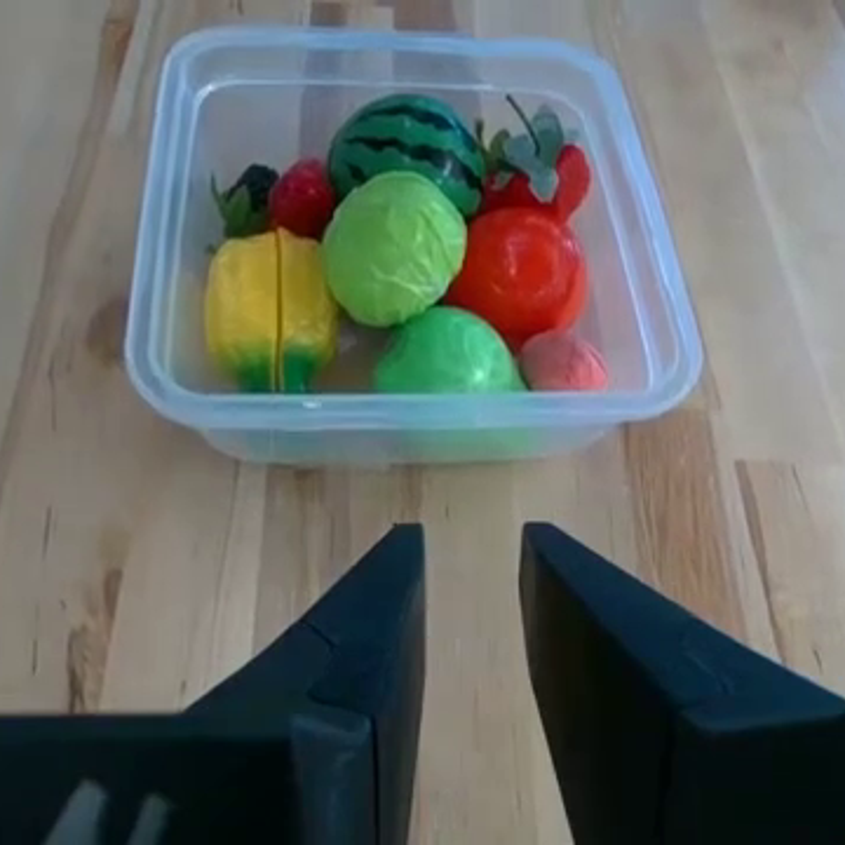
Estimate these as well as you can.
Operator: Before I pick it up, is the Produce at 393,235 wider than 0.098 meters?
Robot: No.
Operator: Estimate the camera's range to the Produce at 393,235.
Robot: 0.244 meters.
